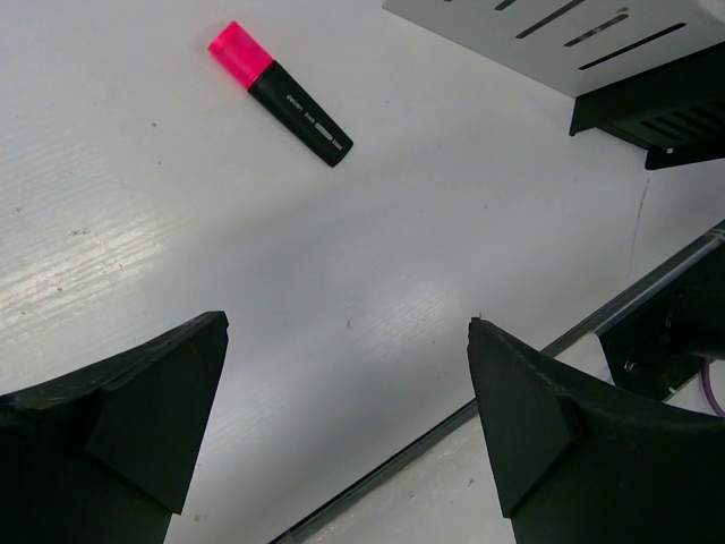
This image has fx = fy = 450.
Input: Quick check: how far is the pink-capped highlighter at (281, 93) from the surface at (101, 297)? Use metres.
Output: around 0.165 meters
Input: In three-dimensional space, how far apart are the surface at (653, 248) and the surface at (267, 214)? Use metres.
Output: around 0.376 meters
Input: Which one's further back, the surface at (653, 248) or the pink-capped highlighter at (281, 93)?
Output: the surface at (653, 248)
Input: quick check: the surface at (391, 47) or the surface at (101, 297) closer to cam?
Output: the surface at (101, 297)
Input: How far apart are the surface at (155, 466) and the surface at (391, 47) in real space, point to point? Use metres.
Output: around 0.311 meters
